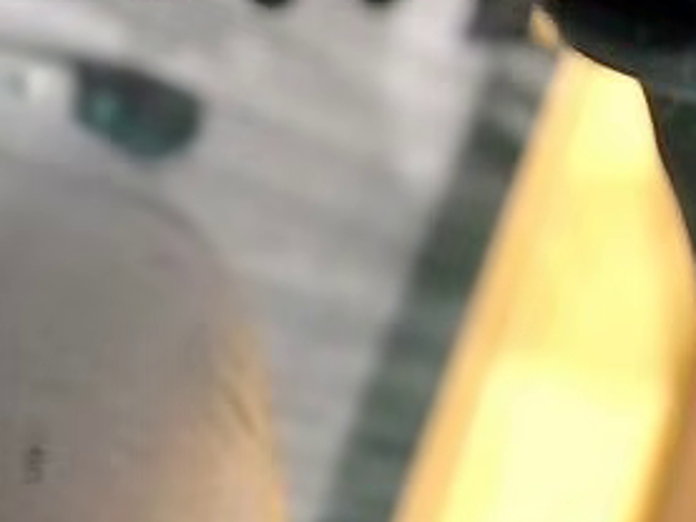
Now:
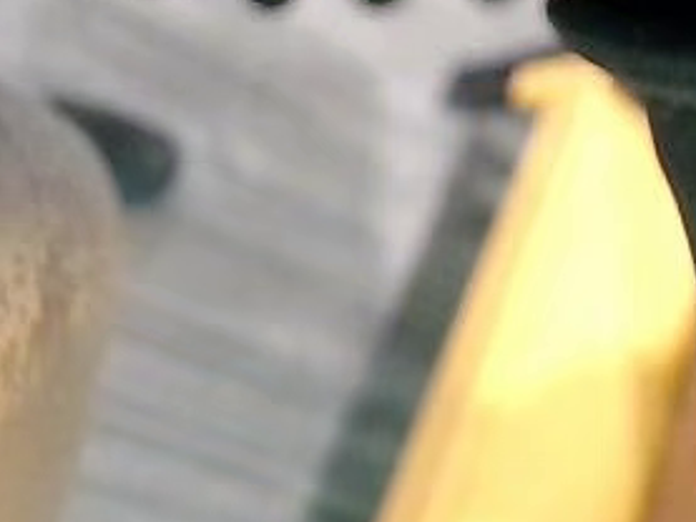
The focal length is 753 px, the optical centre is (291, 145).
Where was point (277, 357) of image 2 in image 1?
[310, 296]
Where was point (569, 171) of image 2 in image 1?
[596, 104]
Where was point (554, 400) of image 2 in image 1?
[586, 328]
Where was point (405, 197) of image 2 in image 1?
[429, 132]
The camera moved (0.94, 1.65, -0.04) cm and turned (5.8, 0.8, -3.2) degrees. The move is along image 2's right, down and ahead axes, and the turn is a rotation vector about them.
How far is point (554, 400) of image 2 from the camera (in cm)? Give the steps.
Match in image 1: (586, 328)
Lens distortion: small
Without the rotation = (586, 328) rotated by (-5.8, -0.8, 3.2) degrees = (570, 426)
Disparity in y = 426 - 400 = 26 px
Pixels from centre = 426 - 145 = 281 px
Depth = (focal length * move down - pixels from centre * move ahead) / disparity = (753 * 1.65 - 281 * (-0.04)) / 26 = (1242.45 - (-11.24)) / 26 = 1253.69 / 26 = 48.2 cm
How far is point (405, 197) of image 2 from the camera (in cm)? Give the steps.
Match in image 1: (429, 132)
Lens distortion: small
Without the rotation = (429, 132) rotated by (-5.8, -0.8, 3.2) degrees = (417, 216)
Disparity in y = 216 - 197 = 19 px
Pixels from centre = 216 - 145 = 71 px
Depth = (focal length * move down - pixels from centre * move ahead) / disparity = (753 * 1.65 - 71 * (-0.04)) / 19 = (1242.45 - (-2.84)) / 19 = 1245.29 / 19 = 65.5 cm
